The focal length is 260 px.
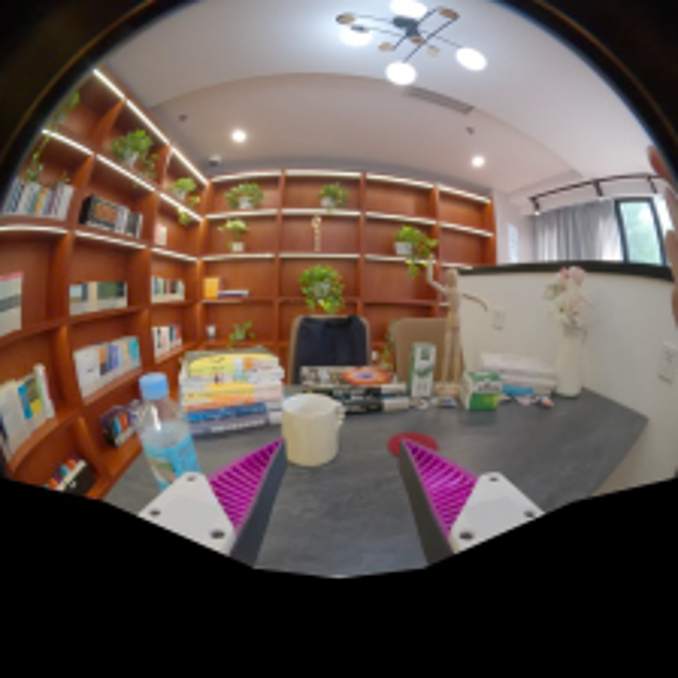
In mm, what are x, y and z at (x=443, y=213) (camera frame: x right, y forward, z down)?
(1167, 2608, -1412)

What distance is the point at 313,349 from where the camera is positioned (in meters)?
1.192

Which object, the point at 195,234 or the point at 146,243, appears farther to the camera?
the point at 195,234

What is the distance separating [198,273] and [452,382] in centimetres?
249.8

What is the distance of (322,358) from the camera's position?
118.0 cm

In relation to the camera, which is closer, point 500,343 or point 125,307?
point 500,343

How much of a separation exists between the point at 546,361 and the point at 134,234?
8.009ft

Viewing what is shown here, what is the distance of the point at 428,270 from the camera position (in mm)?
597

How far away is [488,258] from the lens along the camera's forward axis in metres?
2.638

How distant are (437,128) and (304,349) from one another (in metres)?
2.054

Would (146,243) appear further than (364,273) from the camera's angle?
No

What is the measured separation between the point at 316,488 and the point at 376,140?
2537mm

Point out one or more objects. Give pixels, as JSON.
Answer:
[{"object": "dark table", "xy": [561, 440]}]

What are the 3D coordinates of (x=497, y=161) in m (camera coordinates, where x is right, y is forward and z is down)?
(1.560, 1.801, -1.743)

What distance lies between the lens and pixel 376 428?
0.486 meters

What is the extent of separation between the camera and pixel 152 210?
4.453ft

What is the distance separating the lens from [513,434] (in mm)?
415

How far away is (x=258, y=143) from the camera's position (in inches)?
72.74
